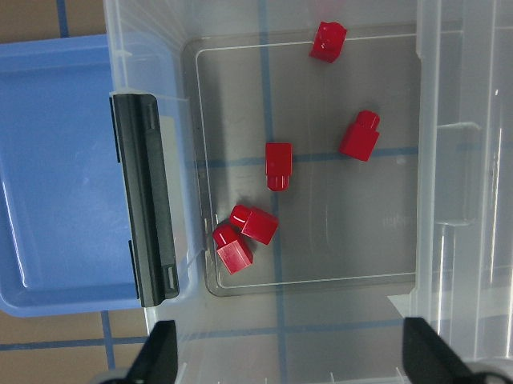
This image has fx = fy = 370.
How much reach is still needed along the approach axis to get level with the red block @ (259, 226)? The forward distance from the fingertips along the tool axis to the red block @ (259, 226) is 28 centimetres.
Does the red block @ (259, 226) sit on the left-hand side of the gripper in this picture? Yes
